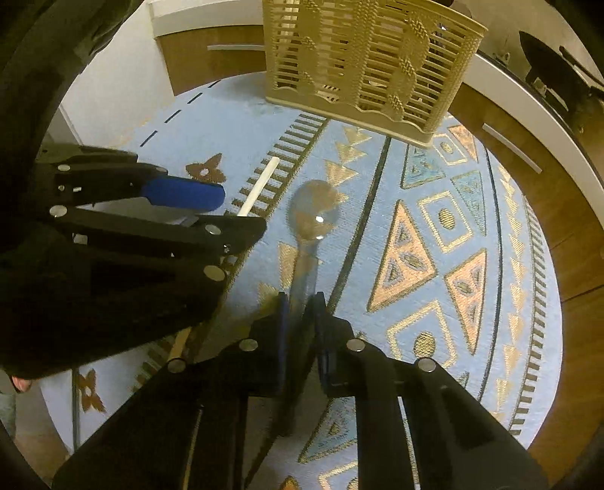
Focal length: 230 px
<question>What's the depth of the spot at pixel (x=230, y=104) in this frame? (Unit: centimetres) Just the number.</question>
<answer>21.6</answer>
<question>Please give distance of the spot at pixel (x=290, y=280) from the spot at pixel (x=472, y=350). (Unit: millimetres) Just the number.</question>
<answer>138</answer>
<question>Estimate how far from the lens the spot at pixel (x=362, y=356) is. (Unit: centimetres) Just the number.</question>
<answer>7.1</answer>
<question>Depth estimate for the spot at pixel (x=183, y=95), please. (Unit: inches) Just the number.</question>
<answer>9.1</answer>
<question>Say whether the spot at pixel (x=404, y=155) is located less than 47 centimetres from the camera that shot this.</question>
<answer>Yes.</answer>
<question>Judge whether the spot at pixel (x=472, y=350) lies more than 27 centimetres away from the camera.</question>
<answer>No.</answer>
